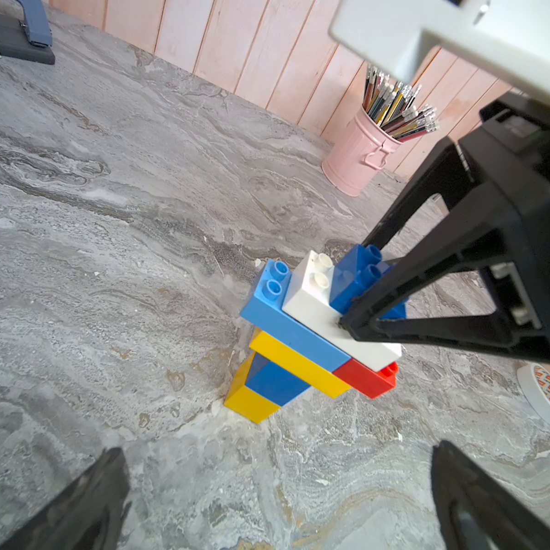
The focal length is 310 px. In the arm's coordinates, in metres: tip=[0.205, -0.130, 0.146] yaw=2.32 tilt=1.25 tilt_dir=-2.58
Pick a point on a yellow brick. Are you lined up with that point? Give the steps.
Yellow brick: pixel (251, 405)
Spot straight below the gripper: (171, 513)
Offset right in the image: about 0.037 m
Offset up in the image: about 0.059 m
Image right, in the arm's axes = (cos(yaw), sin(yaw)) = (cos(2.32), sin(2.32)) = (-0.681, 0.732)
Image up, in the arm's axes = (-sin(yaw), cos(yaw)) = (-0.732, -0.681)
Move = offset right * image right + offset up * image up = 0.037 * (-0.681, 0.732) + 0.059 * (-0.732, -0.681) = (-0.068, -0.013) m
Goal = tip + move = (0.205, -0.130) + (-0.068, -0.013) = (0.137, -0.143) m
Distance to move = sqrt((-0.068)^2 + (-0.013)^2) = 0.069 m
Lined up (within 0.02 m)? 0.069 >= 0.02, so no
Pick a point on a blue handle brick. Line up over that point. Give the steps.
Blue handle brick: pixel (272, 382)
Spot straight below the gripper: (171, 513)
Offset right in the image: about 0.034 m
Offset up in the image: about 0.059 m
Image right, in the arm's axes = (cos(yaw), sin(yaw)) = (cos(2.32), sin(2.32)) = (-0.681, 0.732)
Image up, in the arm's axes = (-sin(yaw), cos(yaw)) = (-0.732, -0.681)
Move = offset right * image right + offset up * image up = 0.034 * (-0.681, 0.732) + 0.059 * (-0.732, -0.681) = (-0.066, -0.015) m
Goal = tip + move = (0.205, -0.130) + (-0.066, -0.015) = (0.139, -0.145) m
Distance to move = sqrt((-0.066)^2 + (-0.015)^2) = 0.068 m
Already lined up (within 0.02 m)? 0.068 >= 0.02, so no
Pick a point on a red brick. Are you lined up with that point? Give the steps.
Red brick: pixel (364, 382)
Spot straight below the gripper: (171, 513)
Offset right in the image: about 0.062 m
Offset up in the image: about 0.045 m
Image right, in the arm's axes = (cos(yaw), sin(yaw)) = (cos(2.32), sin(2.32)) = (-0.681, 0.732)
Image up, in the arm's axes = (-sin(yaw), cos(yaw)) = (-0.732, -0.681)
Move = offset right * image right + offset up * image up = 0.062 * (-0.681, 0.732) + 0.045 * (-0.732, -0.681) = (-0.075, 0.015) m
Goal = tip + move = (0.205, -0.130) + (-0.075, 0.015) = (0.130, -0.115) m
Distance to move = sqrt((-0.075)^2 + 0.015^2) = 0.076 m
Lined up (within 0.02 m)? 0.076 >= 0.02, so no
